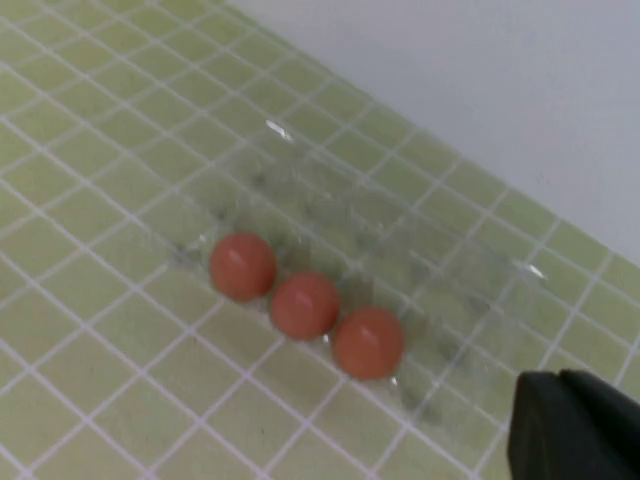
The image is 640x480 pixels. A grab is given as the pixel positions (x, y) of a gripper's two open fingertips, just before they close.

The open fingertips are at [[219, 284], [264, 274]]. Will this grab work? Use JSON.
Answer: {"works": false, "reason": "too_narrow"}

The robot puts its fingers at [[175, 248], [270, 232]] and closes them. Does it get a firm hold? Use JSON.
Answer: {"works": false, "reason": "slips"}

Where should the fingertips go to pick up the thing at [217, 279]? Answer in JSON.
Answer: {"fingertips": [[192, 290], [287, 264]]}

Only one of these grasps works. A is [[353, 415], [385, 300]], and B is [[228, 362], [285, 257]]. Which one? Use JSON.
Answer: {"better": "A", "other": "slips"}

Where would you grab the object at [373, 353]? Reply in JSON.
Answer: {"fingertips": [[320, 367], [344, 291]]}

